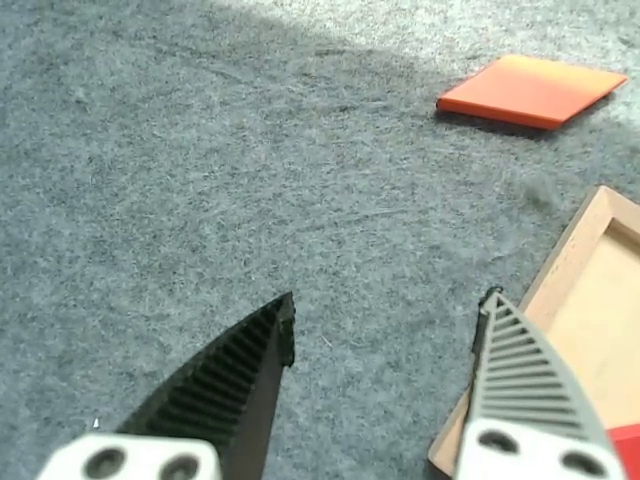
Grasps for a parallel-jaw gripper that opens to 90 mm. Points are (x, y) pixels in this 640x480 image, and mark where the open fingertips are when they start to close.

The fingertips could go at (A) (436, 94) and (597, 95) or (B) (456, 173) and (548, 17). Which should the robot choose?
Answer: B

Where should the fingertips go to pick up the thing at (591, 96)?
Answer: [[520, 152], [535, 43]]

